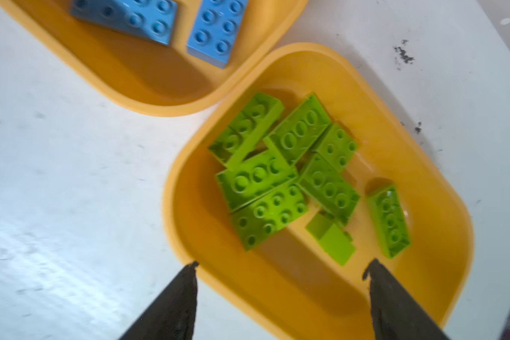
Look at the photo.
Relative to the gripper, how far over to the left or right is the green bricks at pixel (277, 181) in centimetres?
0.4 cm to the left
